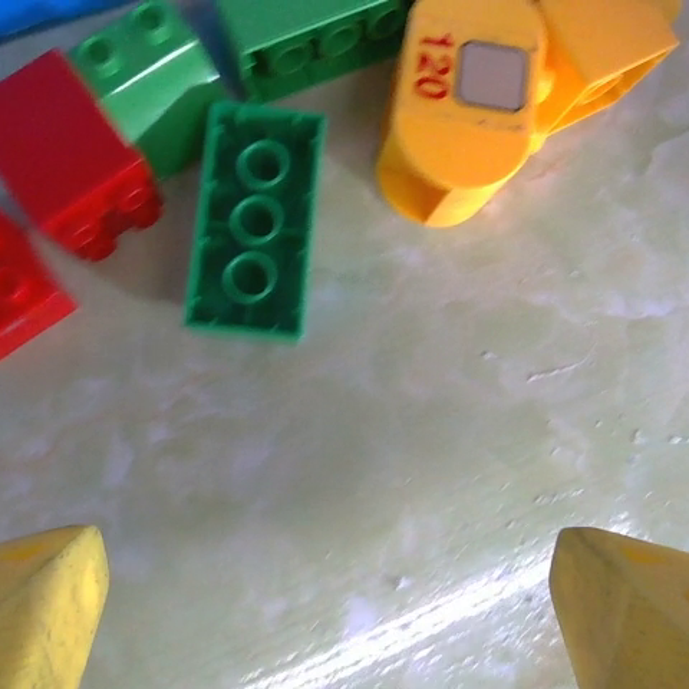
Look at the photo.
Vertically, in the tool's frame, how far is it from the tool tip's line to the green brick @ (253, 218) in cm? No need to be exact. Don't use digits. Three centimetres up.
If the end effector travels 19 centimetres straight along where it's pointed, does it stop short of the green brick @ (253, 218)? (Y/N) N.
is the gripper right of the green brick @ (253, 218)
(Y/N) Y.
